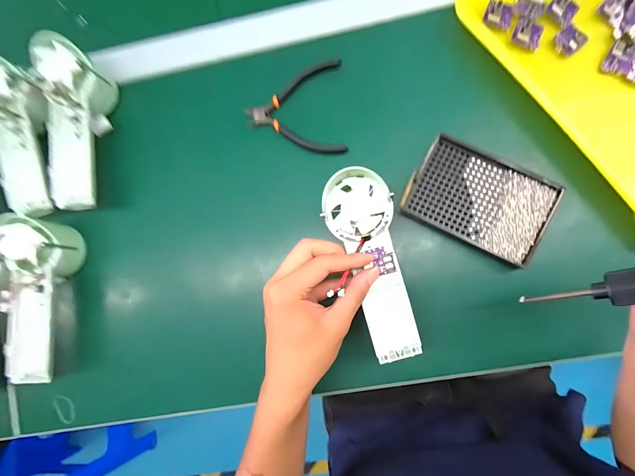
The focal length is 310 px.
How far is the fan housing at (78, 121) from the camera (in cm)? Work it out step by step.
Edges: (57, 32), (84, 210)
True size across the view ≈ 20.2 cm
Size in the image = √((84 − 57)² + (210 − 32)²) = 180 px
Depth = focal length × true size ÷ size in the image = 310 × 20.2 ÷ 180 = 34.8 cm
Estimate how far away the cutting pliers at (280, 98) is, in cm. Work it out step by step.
Edges: (244, 111), (347, 150)
True size across the view ≈ 12.1 cm
Size in the image = √((347 − 244)² + (150 − 111)²) = 110 px
Depth = focal length × true size ÷ size in the image = 310 × 12.1 ÷ 110 = 34.1 cm
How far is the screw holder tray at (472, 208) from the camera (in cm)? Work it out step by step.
Edges: (415, 170), (545, 230)
True size across the view ≈ 14.8 cm
Size in the image = √((545 − 415)² + (230 − 170)²) = 143 px
Depth = focal length × true size ÷ size in the image = 310 × 14.8 ÷ 143 = 32.1 cm
